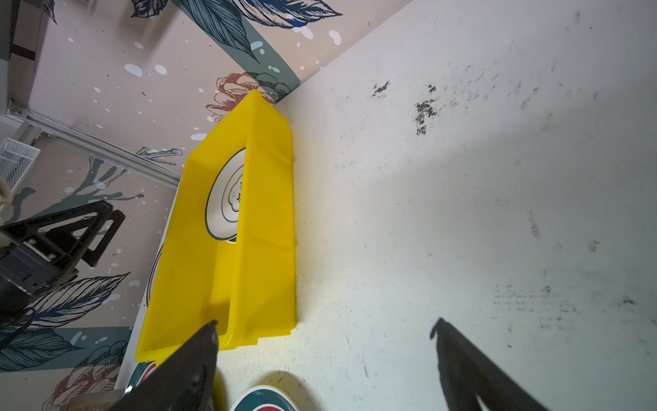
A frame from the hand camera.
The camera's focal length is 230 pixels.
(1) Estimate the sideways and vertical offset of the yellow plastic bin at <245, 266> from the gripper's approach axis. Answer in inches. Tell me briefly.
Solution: Move the gripper 3.4 inches left and 3.2 inches down.
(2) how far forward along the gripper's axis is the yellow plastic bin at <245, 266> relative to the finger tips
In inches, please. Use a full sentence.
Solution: In the pointing direction, the distance still to close between the jaws and the yellow plastic bin at <245, 266> is 5.1 inches.
